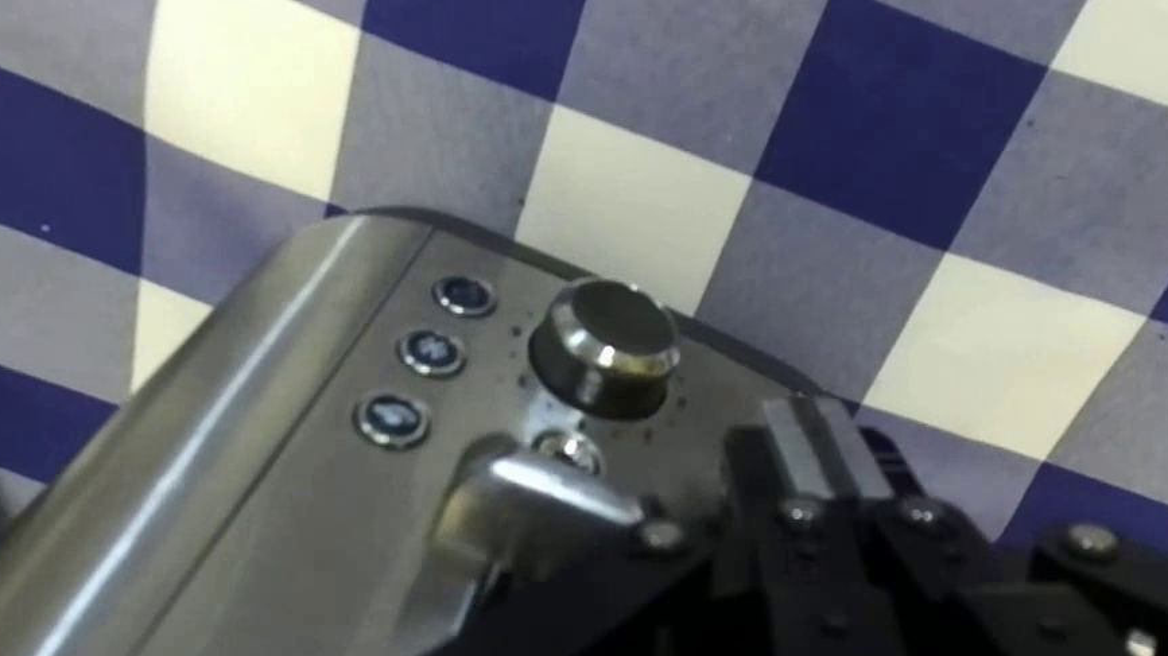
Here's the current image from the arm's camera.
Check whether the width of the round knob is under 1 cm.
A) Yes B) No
B
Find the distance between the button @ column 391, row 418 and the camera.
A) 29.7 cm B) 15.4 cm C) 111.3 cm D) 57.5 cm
B
